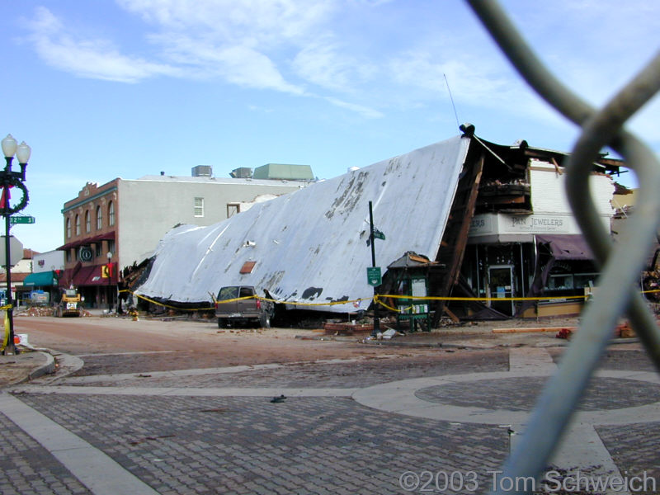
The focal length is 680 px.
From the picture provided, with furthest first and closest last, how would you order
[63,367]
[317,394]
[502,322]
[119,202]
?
1. [119,202]
2. [502,322]
3. [63,367]
4. [317,394]

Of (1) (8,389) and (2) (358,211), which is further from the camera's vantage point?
(2) (358,211)

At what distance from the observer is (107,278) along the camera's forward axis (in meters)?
58.8

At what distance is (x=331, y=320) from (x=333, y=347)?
697 centimetres

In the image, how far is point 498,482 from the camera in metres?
1.23

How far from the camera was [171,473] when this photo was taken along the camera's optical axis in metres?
6.08

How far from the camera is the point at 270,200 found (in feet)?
127

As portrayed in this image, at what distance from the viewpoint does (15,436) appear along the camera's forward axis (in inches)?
303

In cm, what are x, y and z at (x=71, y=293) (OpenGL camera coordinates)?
(-1868, -331, -4881)

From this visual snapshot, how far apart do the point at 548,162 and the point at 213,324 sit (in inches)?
673

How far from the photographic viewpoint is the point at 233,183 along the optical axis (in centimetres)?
6444

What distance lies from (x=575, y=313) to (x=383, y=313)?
8246mm

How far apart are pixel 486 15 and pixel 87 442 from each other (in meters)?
7.13

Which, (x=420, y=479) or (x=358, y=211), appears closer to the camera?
(x=420, y=479)

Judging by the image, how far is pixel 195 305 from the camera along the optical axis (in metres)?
39.4

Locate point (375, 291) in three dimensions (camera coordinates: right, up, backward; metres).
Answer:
(1.48, -1.42, -21.81)

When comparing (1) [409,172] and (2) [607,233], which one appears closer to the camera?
(2) [607,233]

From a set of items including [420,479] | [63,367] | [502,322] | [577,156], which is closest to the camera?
[577,156]

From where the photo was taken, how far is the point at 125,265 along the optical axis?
58.9m

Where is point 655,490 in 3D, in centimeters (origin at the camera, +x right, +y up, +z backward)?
(246, -184, -512)

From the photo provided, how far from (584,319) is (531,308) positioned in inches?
1004

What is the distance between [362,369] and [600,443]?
7.08 metres

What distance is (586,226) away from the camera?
121 centimetres
